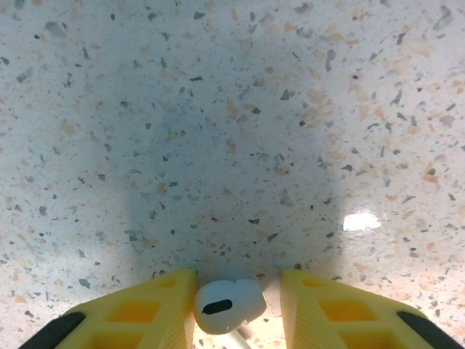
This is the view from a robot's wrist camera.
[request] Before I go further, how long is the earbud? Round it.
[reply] 2 centimetres
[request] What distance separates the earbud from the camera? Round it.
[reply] 8 centimetres
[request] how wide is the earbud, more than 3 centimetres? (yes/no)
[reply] no
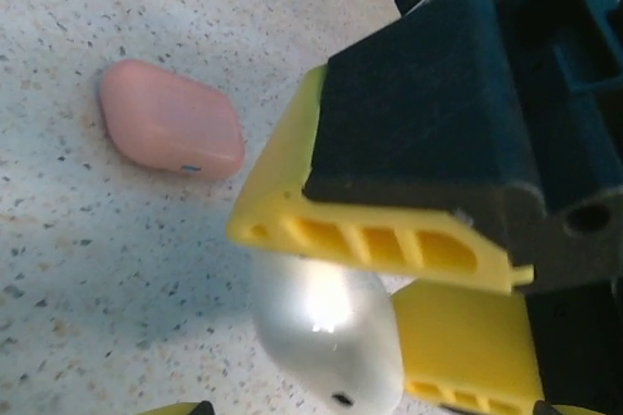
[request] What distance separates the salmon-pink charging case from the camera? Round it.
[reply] 19 centimetres
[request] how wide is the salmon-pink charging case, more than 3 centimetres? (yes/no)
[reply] yes
